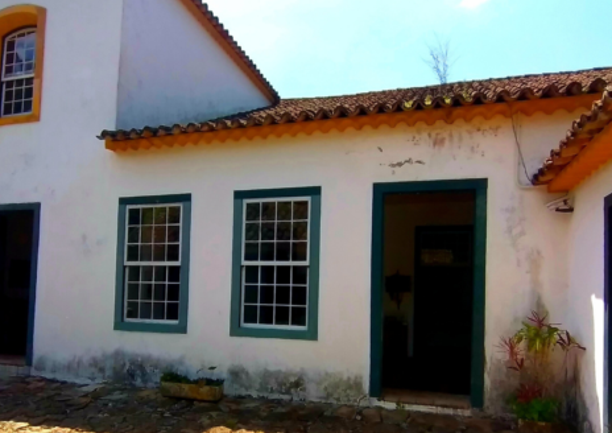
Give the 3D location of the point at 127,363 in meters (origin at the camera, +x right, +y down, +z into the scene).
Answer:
(-2.50, 2.06, 6.96)

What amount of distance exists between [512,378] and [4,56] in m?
9.23

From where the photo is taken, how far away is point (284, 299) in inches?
257

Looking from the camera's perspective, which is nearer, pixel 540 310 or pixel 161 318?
pixel 540 310

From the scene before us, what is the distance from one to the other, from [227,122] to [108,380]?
3.93 metres

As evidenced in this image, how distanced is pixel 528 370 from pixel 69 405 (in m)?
5.24

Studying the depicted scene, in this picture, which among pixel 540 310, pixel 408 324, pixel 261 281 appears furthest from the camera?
pixel 408 324

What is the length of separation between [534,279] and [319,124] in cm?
300

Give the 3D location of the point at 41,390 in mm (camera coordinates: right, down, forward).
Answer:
(-3523, 2310, 6547)

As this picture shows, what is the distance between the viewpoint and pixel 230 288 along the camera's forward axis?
6.66 meters

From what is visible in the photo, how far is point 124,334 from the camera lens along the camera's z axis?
23.1 feet

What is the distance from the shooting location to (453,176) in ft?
19.8

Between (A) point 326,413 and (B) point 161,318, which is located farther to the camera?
(B) point 161,318

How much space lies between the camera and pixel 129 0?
311 inches

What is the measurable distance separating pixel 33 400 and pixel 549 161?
6.37 meters

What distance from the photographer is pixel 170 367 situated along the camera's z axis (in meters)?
6.75

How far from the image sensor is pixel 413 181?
6.15 m

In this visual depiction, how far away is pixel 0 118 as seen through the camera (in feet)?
27.1

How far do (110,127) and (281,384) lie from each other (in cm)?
445

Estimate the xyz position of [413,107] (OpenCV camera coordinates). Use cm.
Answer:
(119, -120, 593)

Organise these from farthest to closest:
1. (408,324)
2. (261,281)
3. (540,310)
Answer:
(408,324) → (261,281) → (540,310)

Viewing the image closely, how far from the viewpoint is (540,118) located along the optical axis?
5.87m
